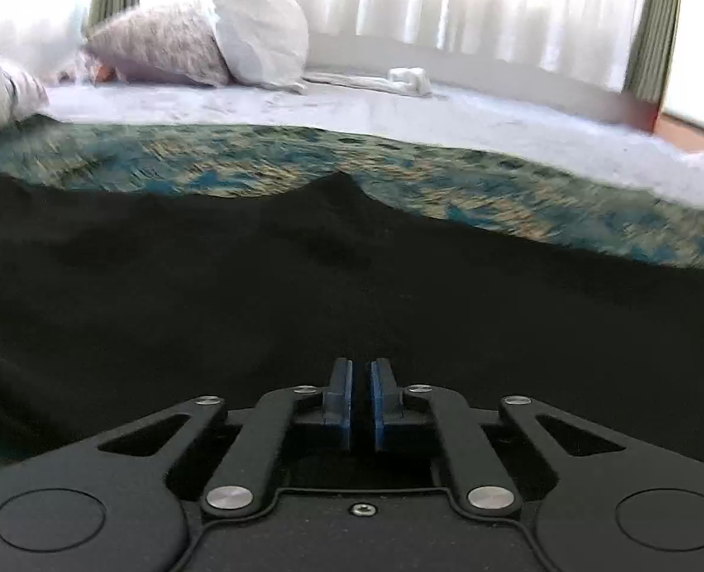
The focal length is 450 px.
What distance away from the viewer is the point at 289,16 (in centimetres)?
100.2

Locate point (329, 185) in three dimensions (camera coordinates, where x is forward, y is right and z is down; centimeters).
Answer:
(31.4, -1.6, -7.1)

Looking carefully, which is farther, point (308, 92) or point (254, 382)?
point (308, 92)

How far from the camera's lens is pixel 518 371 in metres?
0.18

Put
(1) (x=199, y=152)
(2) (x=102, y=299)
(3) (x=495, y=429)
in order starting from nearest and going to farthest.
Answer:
1. (3) (x=495, y=429)
2. (2) (x=102, y=299)
3. (1) (x=199, y=152)

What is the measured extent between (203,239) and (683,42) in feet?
6.01

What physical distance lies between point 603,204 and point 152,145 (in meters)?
0.56

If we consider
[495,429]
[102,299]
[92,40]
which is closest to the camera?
[495,429]

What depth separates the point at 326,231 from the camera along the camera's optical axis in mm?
272

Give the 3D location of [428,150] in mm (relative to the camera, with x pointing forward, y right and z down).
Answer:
(577, 103, -182)

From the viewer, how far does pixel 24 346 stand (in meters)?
0.16

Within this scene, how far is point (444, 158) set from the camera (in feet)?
1.82

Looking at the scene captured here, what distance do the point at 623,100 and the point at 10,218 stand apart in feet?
6.51

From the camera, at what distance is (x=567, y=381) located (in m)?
0.18

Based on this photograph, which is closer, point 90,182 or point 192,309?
point 192,309

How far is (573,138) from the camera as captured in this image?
36.59 inches

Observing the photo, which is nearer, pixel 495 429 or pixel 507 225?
pixel 495 429

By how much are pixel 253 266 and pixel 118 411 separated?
11.5 centimetres

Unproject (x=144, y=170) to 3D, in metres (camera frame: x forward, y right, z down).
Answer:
(0.398, -0.206, -0.112)

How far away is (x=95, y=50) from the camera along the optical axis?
0.87 meters

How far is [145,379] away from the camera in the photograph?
0.16 metres

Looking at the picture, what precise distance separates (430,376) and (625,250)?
314 millimetres

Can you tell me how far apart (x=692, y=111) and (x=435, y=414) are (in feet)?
5.67
